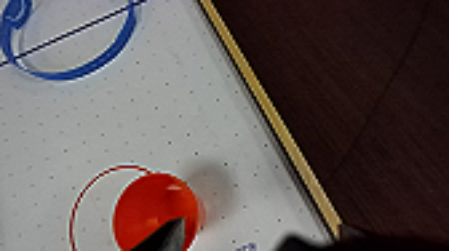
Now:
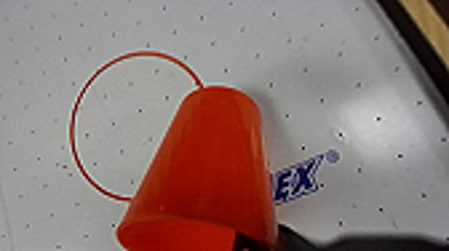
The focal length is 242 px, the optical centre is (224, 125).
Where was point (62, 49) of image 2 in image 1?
[66, 159]
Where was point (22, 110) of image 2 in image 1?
[31, 208]
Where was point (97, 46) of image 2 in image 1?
[93, 159]
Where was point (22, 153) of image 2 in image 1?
[30, 243]
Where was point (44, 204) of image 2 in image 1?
out of view
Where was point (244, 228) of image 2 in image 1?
out of view
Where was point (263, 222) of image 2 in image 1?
on the gripper
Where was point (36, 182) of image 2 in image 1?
out of view
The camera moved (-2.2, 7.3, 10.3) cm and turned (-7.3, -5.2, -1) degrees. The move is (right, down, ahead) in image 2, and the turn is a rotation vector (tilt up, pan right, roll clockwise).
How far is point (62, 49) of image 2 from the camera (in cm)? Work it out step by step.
Match in image 1: (66, 159)
Lens distortion: small
Corrected for the turn = (66, 159) rotated by (7.3, 5.2, 1) degrees = (97, 125)
Parallax in y = 125 − 49 = 76 px
Pixels from centre = 125 − 125 = 0 px
Depth = (focal length × move down − pixels from centre × move ahead) ÷ parallax = (242 × 7.3 − 0 × 10.3) ÷ 76 = (1766.6 − 0) ÷ 76 = 1766.6 ÷ 76 = 23.2 cm
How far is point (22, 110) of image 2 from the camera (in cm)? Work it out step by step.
Match in image 1: (31, 208)
Lens distortion: small
Corrected for the turn = (31, 208) rotated by (7.3, 5.2, 1) degrees = (69, 168)
Parallax in y = 168 − 110 = 58 px
Pixels from centre = 168 − 125 = 43 px
Depth = (focal length × move down − pixels from centre × move ahead) ÷ parallax = (242 × 7.3 − 43 × 10.3) ÷ 58 = (1766.6 − 442.9) ÷ 58 = 1323.7 ÷ 58 = 22.8 cm
